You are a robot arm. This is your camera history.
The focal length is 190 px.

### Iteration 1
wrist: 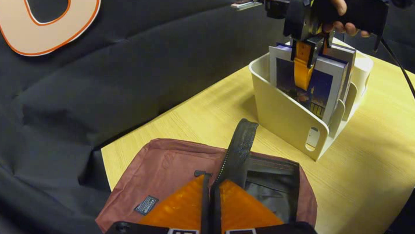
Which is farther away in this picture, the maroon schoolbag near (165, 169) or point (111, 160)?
point (111, 160)
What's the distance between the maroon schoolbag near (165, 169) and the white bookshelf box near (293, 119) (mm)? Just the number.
295
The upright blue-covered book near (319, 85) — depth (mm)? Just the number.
294

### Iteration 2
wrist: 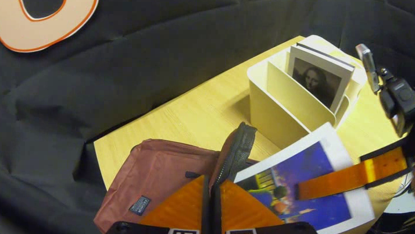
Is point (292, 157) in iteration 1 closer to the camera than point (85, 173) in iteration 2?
yes
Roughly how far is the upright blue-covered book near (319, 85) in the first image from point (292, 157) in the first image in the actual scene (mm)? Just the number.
210
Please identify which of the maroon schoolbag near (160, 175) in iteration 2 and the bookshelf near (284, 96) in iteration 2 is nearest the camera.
maroon schoolbag
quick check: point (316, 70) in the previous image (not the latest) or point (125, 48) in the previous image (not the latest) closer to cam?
point (316, 70) in the previous image (not the latest)
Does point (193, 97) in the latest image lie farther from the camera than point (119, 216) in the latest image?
yes
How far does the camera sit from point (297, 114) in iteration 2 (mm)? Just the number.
467
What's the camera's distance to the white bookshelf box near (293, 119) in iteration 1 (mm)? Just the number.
379
